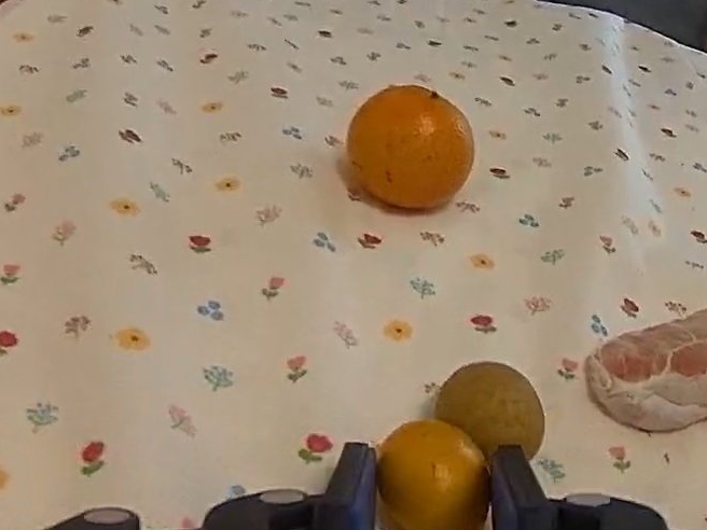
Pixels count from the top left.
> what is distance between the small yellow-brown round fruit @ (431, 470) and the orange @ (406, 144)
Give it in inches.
5.1 inches.
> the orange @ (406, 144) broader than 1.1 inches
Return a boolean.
True
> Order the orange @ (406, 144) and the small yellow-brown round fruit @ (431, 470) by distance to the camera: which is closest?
The small yellow-brown round fruit.
